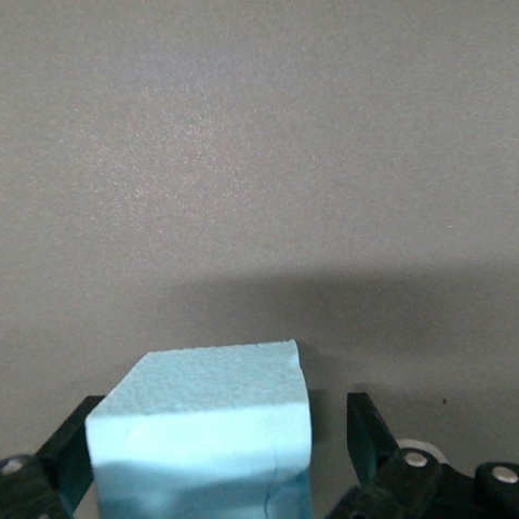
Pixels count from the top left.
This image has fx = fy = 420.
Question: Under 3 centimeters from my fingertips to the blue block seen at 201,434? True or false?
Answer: false

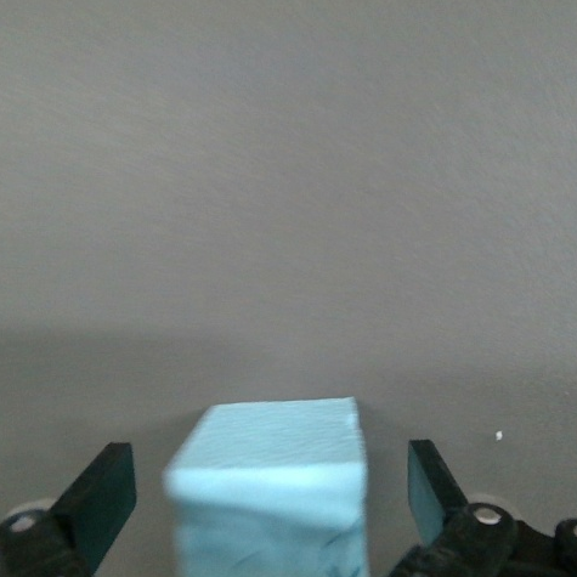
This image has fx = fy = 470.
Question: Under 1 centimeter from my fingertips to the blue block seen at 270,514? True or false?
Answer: false

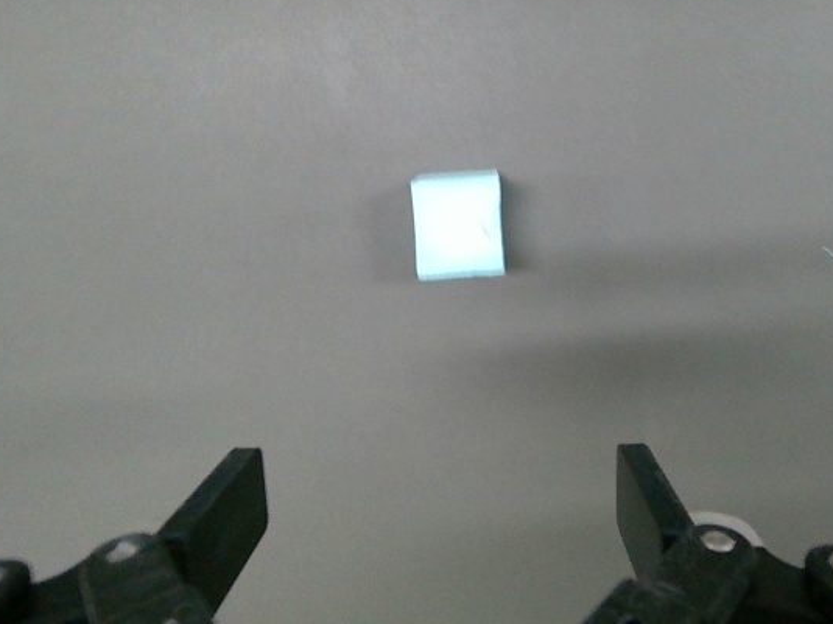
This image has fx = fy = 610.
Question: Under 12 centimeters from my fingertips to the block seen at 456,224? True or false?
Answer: false

